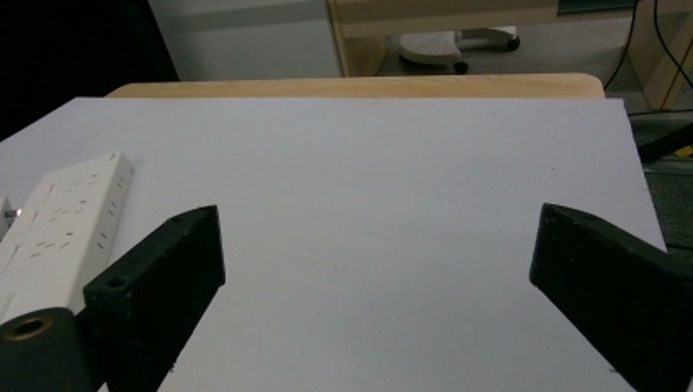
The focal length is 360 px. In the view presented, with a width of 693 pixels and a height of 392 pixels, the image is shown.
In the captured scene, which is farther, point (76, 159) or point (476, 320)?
point (76, 159)

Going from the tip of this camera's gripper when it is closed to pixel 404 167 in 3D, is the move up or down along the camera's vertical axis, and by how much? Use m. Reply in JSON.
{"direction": "up", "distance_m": 0.031}

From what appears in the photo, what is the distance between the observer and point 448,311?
203 millimetres

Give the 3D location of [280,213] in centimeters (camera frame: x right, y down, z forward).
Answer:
(-5.4, 1.5, 29.5)

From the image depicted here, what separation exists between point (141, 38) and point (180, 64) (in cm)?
27.5

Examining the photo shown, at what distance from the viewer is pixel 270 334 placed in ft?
0.705

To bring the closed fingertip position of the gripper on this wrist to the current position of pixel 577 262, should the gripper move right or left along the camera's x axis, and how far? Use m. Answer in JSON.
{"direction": "right", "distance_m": 0.044}

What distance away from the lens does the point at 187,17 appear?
146.1 centimetres

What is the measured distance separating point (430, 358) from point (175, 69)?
1792mm

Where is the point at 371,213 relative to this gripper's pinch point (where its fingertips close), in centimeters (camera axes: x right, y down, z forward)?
(1.1, 0.7, 16.2)

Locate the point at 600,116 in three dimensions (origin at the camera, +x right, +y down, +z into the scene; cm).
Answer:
(22.3, -6.9, 30.8)

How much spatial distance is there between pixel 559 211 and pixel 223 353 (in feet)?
0.655

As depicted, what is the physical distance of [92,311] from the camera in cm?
5.9

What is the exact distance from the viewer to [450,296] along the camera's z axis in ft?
0.687

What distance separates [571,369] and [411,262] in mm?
100

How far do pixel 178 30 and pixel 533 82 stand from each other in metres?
1.542

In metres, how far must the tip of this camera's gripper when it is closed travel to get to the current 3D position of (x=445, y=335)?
0.116

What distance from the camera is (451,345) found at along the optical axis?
18.8 cm

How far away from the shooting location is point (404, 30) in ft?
4.421

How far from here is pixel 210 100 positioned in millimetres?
505

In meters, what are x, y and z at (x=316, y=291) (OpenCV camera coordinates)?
(-0.019, 0.062, 0.231)

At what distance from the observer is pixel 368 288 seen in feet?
0.738

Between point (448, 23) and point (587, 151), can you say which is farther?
point (448, 23)

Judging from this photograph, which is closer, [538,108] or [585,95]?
[538,108]

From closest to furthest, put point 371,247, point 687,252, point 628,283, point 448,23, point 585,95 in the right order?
point 628,283 < point 371,247 < point 585,95 < point 687,252 < point 448,23

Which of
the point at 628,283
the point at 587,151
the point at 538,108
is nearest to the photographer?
the point at 628,283

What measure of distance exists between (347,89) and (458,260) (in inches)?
12.99
